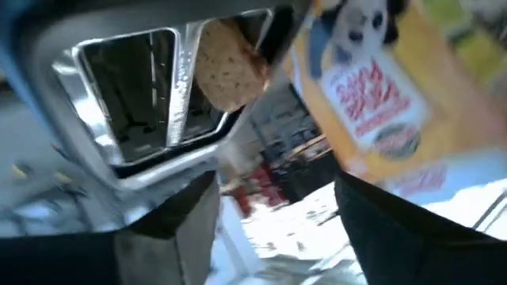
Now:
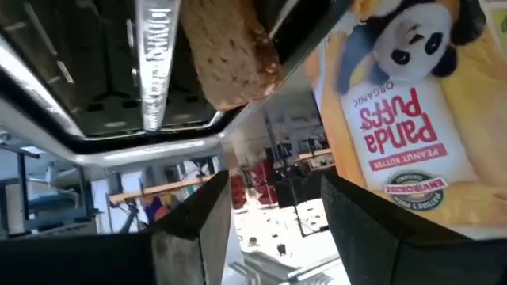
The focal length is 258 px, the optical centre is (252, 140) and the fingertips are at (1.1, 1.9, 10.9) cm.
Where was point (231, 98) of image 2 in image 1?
[237, 99]
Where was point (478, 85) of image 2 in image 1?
[418, 43]
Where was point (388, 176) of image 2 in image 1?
[373, 136]
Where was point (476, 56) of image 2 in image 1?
[409, 21]
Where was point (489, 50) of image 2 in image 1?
[416, 15]
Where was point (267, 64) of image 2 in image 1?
[261, 67]
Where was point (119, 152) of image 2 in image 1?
[150, 170]
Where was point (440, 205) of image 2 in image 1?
[419, 146]
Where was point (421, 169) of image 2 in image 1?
[396, 121]
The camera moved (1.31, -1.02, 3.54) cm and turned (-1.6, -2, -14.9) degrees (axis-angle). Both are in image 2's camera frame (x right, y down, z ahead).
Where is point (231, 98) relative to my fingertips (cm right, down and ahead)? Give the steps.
Match in image 1: (237, 99)
Lens distortion: small
Without the rotation = (237, 99) rotated by (1.6, 2, 14.9) degrees = (258, 90)
Shift in x = 258 - 231 = 27 px
Pixels from centre = 258 - 252 = 6 px
Depth = (focal length × move right - pixels from centre × move ahead) / shift = (258 × 1.31 - 6 × 3.54) / 27 = (337.98 - 21.24) / 27 = 316.74 / 27 = 11.7 cm
Right of the camera = (x - centre x) × depth / focal length = (231 - 252) × 11.7 / 258 = -1.0 cm
Down from the camera = (y - centre y) × depth / focal length = (98 - 140) × 11.7 / 258 = -1.9 cm
Offset = (right, down, depth) - fingertips = (-1.0, -1.9, 11.7) - (1.1, 1.9, 10.9) = (-2.1, -3.8, 0.8) cm
Is that point where the fingertips would close? no
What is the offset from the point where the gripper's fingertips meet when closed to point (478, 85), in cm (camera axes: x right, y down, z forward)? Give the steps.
Match in image 1: (418, 43)
Lens distortion: small
Without the rotation = (418, 43) rotated by (1.6, 2, 14.9) degrees = (454, 81)
Shift in x = 454 - 478 = -24 px
Pixels from centre = 454 - 252 = 202 px
Depth = (focal length × move right - pixels from centre × move ahead) / shift = (258 × 1.31 - 202 × 3.54) / (-24) = (337.98 - 715.08) / (-24) = -377.1 / (-24) = 15.7 cm
Right of the camera ≈ 14.0 cm
Down from the camera ≈ -3.4 cm
Offset = (right, down, depth) - fingertips = (14.0, -3.4, 15.7) - (1.1, 1.9, 10.9) = (12.9, -5.3, 4.8) cm
Is that point where the fingertips would close? no
